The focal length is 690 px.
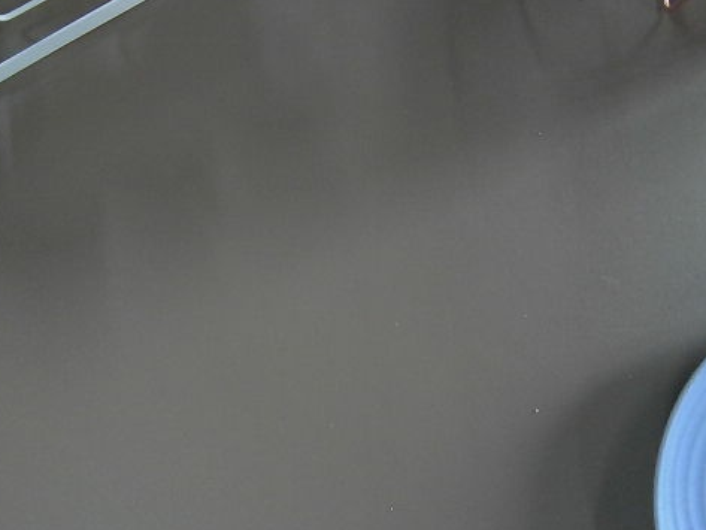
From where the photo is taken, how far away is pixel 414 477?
38.1 cm

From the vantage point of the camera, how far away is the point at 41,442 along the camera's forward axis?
38.0 centimetres

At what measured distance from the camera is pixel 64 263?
0.39 metres

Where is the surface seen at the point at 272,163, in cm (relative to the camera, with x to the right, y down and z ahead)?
(-4.6, -5.8, 39.5)

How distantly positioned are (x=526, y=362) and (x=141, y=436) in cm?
21.7

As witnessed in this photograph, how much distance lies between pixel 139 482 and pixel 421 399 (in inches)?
6.37

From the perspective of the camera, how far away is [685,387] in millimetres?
367

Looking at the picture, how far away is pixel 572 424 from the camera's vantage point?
38.5 cm

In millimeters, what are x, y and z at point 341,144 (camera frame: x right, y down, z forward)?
(-7, -69, 396)

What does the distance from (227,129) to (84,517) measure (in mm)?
230

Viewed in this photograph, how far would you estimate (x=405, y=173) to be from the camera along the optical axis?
0.40m

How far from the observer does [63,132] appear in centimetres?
39.5

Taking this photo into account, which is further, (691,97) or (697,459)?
(691,97)

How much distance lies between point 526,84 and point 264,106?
0.492 feet

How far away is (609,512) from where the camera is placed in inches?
15.01

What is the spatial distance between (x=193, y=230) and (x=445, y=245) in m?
0.14

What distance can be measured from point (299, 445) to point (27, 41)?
28.0cm

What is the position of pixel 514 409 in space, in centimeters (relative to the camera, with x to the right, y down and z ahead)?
(8.9, 8.0, 38.5)

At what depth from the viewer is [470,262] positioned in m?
0.39
